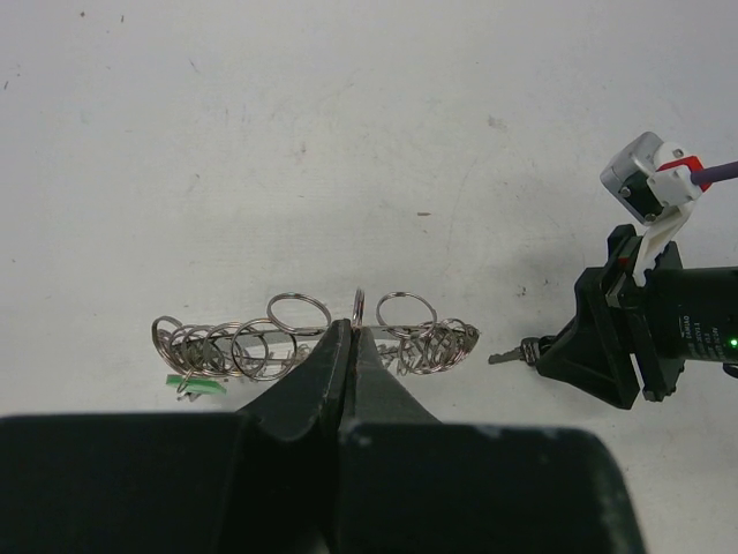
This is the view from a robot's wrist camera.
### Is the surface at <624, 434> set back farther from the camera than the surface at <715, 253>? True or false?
False.

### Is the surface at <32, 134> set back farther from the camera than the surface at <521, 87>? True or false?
False.

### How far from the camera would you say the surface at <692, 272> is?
10.1 in.

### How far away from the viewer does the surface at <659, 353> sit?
10.4 in.

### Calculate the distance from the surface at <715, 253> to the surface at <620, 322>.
10.3 in.

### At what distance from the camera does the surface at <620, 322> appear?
10.8 in.

